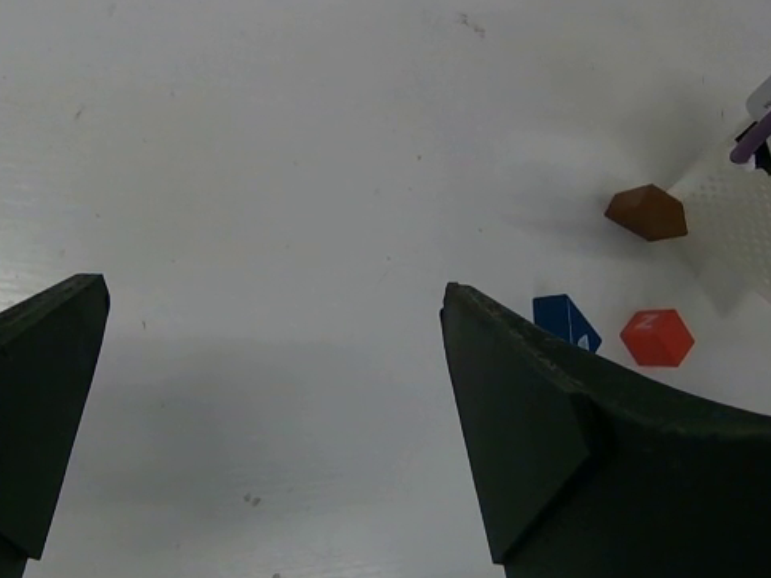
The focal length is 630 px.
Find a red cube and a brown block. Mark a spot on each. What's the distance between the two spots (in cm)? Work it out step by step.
Red cube: at (658, 340), depth ~ 42.5 cm
Brown block: at (648, 209), depth ~ 44.3 cm
Difference across the image ~ 9.0 cm
Depth difference = 44.3 - 42.5 = 1.8 cm
Total distance = sqrt(difference across the image**2 + depth difference**2) = sqrt(9.0**2 + 1.8**2) = 9.2 cm
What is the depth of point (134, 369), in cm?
30.1
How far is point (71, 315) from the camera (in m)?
0.128
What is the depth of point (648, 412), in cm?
7.1
